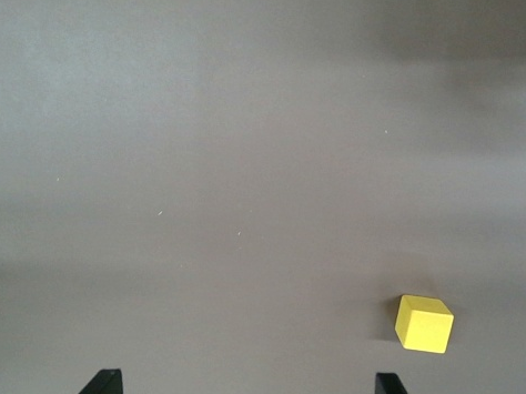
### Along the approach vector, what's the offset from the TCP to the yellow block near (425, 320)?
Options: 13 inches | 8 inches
13 inches

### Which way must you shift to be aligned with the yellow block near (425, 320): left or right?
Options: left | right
right

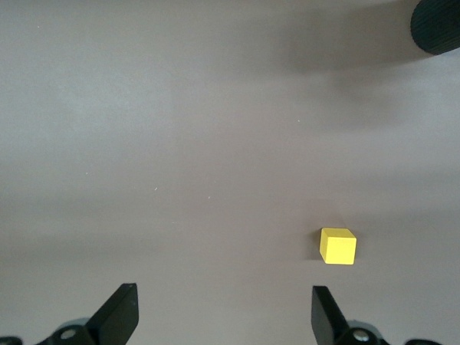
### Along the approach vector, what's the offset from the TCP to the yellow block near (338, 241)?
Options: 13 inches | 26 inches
13 inches

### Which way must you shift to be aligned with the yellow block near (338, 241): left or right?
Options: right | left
right

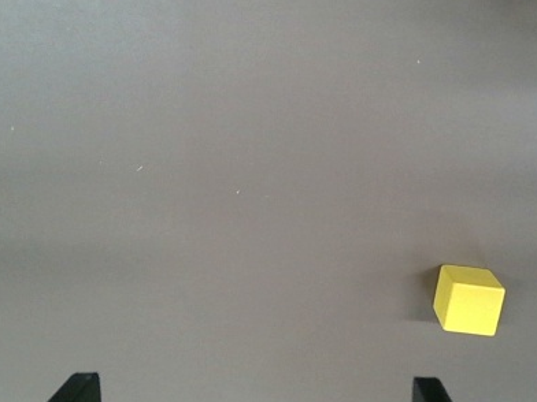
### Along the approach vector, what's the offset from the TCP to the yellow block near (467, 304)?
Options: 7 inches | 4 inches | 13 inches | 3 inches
13 inches

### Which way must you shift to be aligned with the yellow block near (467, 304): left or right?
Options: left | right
right

